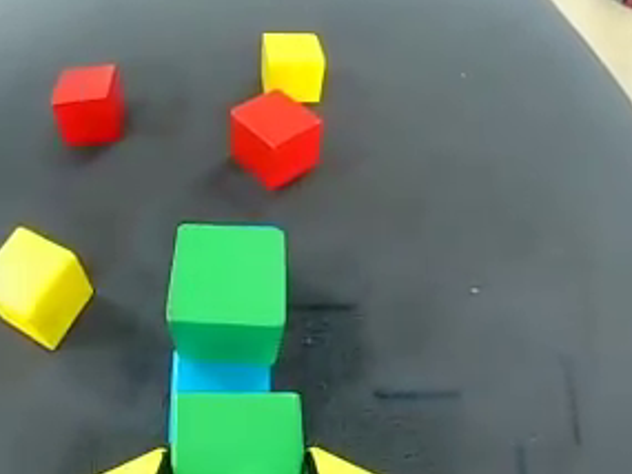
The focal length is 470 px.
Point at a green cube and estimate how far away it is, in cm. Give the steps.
Pixel: (236, 446)
Endpoints: (171, 457), (302, 457)
Size in the image = 302 − 171 = 131 px
Physical size ≈ 2.8 cm
Depth = focal length × physical size ÷ size in the image = 470 × 2.8 ÷ 131 = 10.0 cm
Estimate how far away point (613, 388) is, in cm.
16.7
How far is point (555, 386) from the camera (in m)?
0.169
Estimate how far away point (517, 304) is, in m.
0.188
